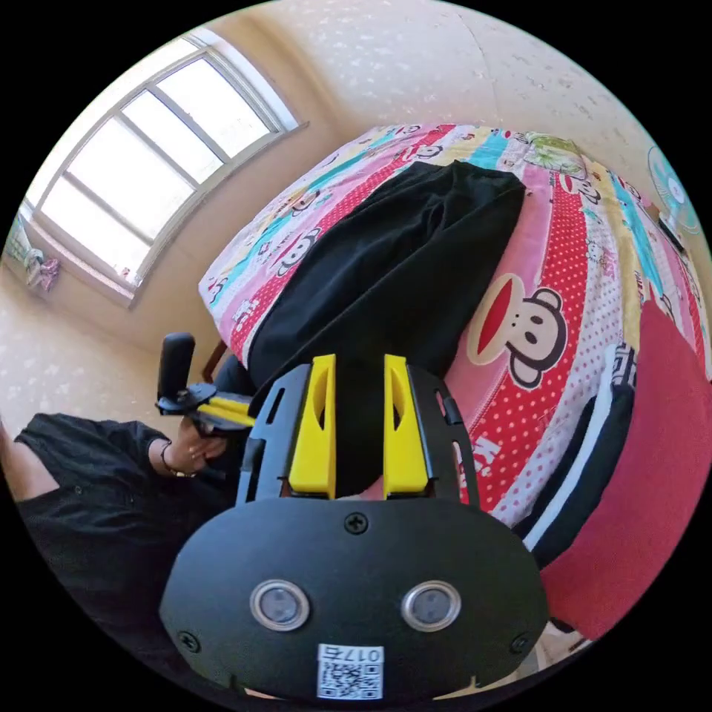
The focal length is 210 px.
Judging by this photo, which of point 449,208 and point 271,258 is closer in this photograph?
point 449,208

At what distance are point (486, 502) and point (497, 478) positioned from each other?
3.8 centimetres

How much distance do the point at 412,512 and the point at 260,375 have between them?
489mm

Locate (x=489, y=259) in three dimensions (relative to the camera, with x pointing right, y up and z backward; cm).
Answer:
(27.6, 20.9, -33.7)

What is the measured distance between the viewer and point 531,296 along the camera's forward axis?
0.290 metres

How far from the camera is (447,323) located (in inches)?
12.87

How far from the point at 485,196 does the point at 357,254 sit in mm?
389

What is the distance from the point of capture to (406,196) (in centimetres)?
45.4

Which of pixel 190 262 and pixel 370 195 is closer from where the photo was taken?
pixel 370 195

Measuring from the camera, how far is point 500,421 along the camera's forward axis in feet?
0.834

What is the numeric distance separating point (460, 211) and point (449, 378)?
0.404 m

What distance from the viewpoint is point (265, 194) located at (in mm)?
1181

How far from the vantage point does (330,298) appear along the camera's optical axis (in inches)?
16.66

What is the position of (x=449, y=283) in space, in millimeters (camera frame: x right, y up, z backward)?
(171, 141, -330)

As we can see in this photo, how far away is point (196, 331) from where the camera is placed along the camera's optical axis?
1421mm

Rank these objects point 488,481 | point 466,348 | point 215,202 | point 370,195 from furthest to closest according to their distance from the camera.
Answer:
point 215,202, point 370,195, point 466,348, point 488,481

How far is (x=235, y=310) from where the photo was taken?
0.626 m

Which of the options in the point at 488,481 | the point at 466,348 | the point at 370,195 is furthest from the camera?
the point at 370,195

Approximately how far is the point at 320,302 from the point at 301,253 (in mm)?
292

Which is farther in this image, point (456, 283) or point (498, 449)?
point (456, 283)

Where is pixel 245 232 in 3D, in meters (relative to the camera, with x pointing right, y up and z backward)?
(-0.574, 0.696, -0.892)

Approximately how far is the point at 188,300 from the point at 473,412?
5.969 ft

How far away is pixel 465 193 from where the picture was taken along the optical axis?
0.403 meters
